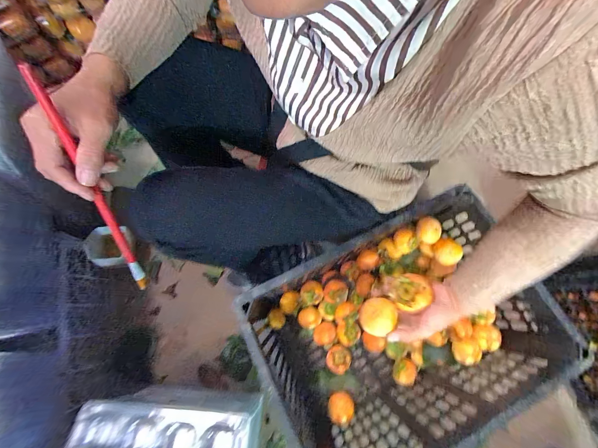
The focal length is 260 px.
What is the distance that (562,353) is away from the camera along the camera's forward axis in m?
0.435

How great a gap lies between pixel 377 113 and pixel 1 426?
2.158 feet

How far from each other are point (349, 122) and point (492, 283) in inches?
11.12

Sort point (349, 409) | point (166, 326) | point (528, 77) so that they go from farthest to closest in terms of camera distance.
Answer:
point (166, 326) → point (349, 409) → point (528, 77)

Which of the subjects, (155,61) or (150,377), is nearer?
(155,61)

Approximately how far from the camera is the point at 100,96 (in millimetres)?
262

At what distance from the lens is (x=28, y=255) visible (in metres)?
0.513

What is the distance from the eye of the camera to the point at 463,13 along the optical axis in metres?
0.143

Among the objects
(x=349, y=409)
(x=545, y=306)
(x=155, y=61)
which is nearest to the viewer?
(x=155, y=61)

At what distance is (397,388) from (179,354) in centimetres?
52.8

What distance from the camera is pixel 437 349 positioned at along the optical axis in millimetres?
588

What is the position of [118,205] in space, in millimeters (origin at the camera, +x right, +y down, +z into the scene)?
(-207, -21, 306)

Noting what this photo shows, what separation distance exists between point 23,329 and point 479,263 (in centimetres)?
72.2

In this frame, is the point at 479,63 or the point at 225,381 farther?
the point at 225,381

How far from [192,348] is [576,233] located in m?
0.742

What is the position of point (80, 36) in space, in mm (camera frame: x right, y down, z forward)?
(-609, -525, 741)

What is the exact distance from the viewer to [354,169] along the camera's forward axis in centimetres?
39.1

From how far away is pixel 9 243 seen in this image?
484 millimetres

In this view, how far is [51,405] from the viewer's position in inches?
18.49

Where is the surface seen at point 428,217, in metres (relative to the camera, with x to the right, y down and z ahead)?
(0.289, -0.015, 0.583)

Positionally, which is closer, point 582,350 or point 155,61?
point 155,61

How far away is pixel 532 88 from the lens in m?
0.144

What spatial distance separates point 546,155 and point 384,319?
28.5 cm
